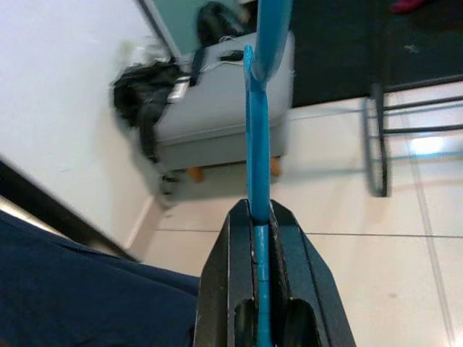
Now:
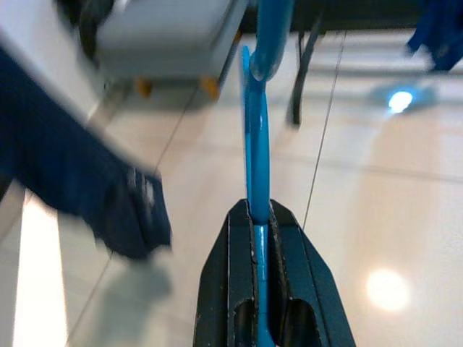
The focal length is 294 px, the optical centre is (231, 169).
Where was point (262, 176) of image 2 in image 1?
moved
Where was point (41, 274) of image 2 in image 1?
out of view
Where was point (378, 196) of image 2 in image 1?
out of view
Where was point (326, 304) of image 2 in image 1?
on the gripper
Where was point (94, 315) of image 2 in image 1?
out of view
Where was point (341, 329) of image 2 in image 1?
on the gripper
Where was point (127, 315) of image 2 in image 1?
out of view
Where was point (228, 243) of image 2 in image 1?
on the gripper
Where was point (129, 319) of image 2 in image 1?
out of view
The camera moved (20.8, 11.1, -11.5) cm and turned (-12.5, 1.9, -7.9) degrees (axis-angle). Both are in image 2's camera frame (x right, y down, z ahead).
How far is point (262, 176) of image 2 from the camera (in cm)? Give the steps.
Same point in image 1: it moved, so can't triangulate
Estimated depth ≈ 9.3 cm
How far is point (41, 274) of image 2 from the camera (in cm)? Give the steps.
Same point in image 1: out of view, so can't triangulate
Estimated depth ≈ 95.1 cm
